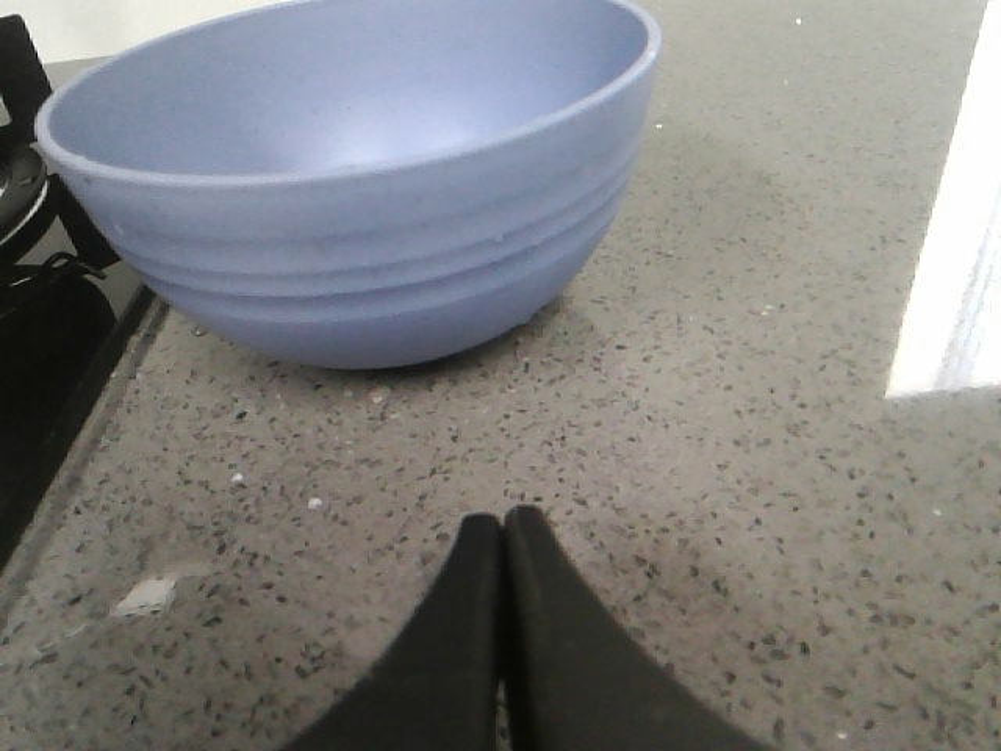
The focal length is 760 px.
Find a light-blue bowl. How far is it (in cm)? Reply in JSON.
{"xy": [362, 172], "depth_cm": 13.3}
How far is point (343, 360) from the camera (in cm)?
18.6
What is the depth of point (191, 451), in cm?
19.1
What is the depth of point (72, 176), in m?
0.153
